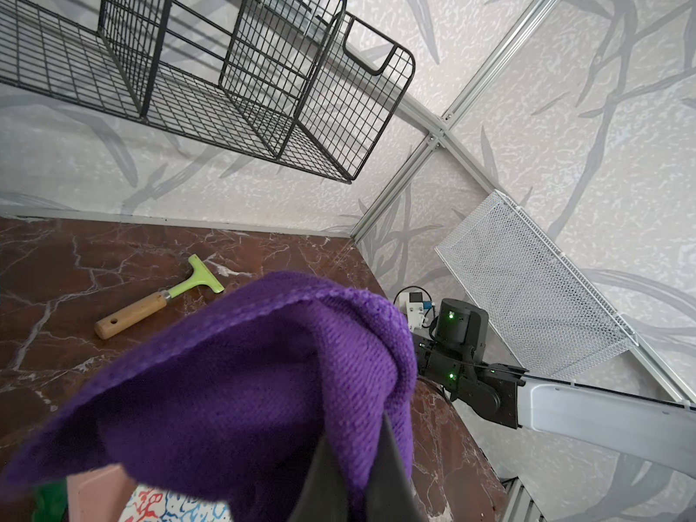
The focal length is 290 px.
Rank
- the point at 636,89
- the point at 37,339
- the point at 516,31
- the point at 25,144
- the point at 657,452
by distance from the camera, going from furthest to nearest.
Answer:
the point at 516,31 > the point at 636,89 > the point at 25,144 > the point at 37,339 > the point at 657,452

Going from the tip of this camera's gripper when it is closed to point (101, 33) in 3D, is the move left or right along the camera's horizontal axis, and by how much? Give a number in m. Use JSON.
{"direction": "left", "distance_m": 0.242}

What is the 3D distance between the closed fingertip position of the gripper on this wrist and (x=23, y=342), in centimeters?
42.8

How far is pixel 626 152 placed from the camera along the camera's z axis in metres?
0.54

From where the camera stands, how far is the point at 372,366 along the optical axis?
0.07 m

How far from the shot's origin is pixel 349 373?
71 millimetres

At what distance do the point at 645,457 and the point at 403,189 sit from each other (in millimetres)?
700

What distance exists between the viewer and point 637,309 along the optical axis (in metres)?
0.54

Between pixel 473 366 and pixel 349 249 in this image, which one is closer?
pixel 473 366

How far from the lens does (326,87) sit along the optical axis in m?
0.53

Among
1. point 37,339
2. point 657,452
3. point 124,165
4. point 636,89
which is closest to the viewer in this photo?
point 657,452

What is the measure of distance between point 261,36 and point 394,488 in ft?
1.58

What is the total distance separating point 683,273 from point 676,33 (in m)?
0.40

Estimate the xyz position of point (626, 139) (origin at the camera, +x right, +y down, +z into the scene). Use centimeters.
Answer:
(53.3, -21.7, 54.0)

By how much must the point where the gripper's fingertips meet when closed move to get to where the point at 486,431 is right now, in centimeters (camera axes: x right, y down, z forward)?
(33.3, 33.5, 60.2)

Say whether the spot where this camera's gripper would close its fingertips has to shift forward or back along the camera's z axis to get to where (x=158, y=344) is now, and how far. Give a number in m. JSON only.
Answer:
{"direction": "back", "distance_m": 0.024}

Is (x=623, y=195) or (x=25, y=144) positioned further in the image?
(x=623, y=195)

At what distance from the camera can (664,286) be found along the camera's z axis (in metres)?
0.51

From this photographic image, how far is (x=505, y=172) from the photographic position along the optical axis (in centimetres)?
68.4

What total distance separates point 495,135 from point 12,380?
89.2 centimetres

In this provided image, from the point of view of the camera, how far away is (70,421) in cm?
7.2

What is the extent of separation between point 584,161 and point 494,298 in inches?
12.71

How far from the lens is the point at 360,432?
6.6 cm

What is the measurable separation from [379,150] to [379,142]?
0.067ft

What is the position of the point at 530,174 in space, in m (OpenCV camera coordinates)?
(0.415, -0.184, 0.649)

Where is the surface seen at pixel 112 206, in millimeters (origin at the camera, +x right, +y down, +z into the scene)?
(-388, -85, 495)

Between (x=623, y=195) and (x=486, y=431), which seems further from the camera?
(x=486, y=431)
